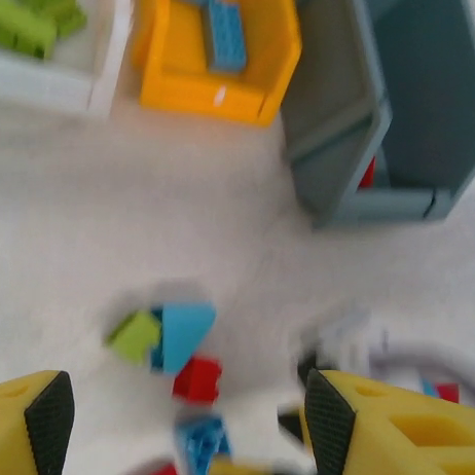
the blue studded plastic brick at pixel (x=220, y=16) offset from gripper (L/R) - Right by 0.032 m
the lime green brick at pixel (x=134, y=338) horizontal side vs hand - Left
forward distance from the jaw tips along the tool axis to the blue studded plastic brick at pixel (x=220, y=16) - 0.355 m
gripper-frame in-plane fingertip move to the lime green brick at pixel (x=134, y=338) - Left by 0.035 m, down by 0.105 m
